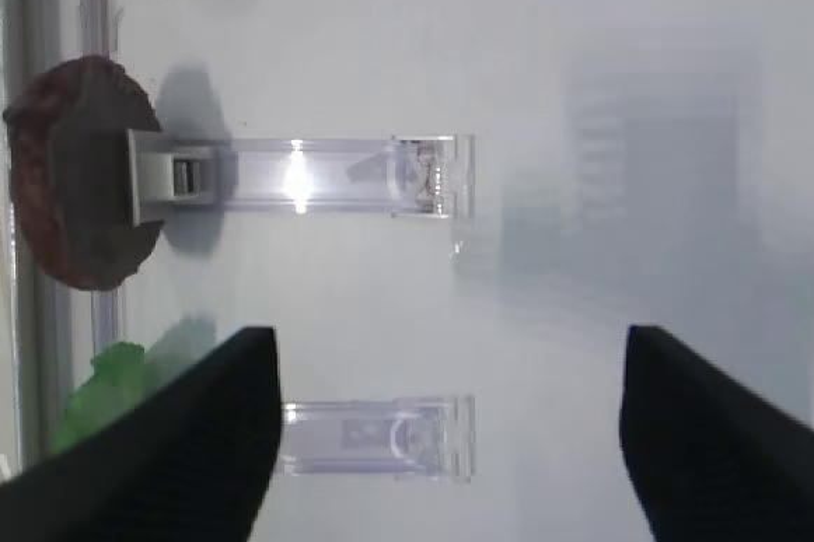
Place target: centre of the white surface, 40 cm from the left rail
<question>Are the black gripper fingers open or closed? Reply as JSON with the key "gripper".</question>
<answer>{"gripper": "open"}</answer>
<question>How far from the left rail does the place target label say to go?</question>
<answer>40 cm</answer>
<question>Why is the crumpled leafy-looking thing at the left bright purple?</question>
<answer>It isn't purple; the crumpled leafy-looking thing at the left is green.</answer>
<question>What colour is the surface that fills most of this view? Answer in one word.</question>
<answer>White</answer>
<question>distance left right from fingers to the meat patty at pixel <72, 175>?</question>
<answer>Left: 13.0 cm.</answer>
